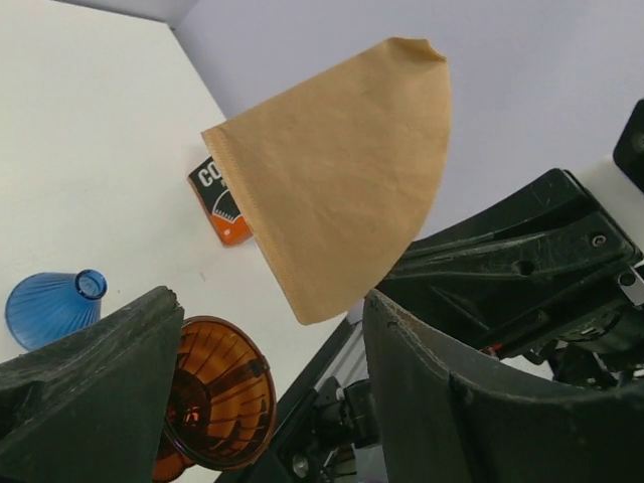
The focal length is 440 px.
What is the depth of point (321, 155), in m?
0.186
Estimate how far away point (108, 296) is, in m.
0.507
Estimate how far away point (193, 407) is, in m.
0.347
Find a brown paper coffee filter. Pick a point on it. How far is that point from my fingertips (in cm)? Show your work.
Where the fingertips would meet: at (269, 294), depth ≈ 14.9 cm
Brown paper coffee filter: at (329, 156), depth ≈ 18.6 cm
Ahead = object depth − fingertip depth = 18.6 − 14.9 = 3.7 cm
Right of the fingertips ≈ 2.4 cm
Down from the fingertips ≈ -5.5 cm
Total distance = √(ahead² + right² + down²) = √(3.7² + 2.4² + (-5.5)²) = 7.0 cm
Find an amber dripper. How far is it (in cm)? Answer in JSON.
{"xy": [219, 412], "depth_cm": 33.9}
